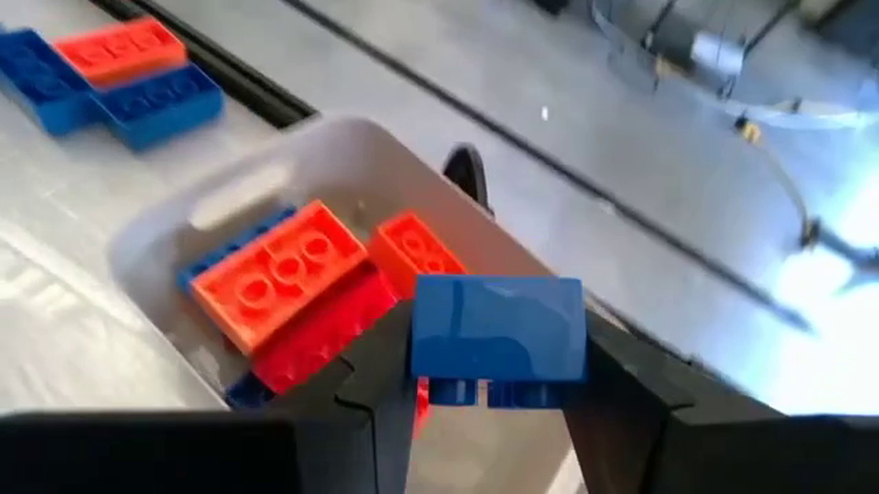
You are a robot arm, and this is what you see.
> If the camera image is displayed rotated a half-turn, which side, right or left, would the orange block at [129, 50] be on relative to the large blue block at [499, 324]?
right
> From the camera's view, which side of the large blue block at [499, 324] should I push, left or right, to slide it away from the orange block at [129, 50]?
left
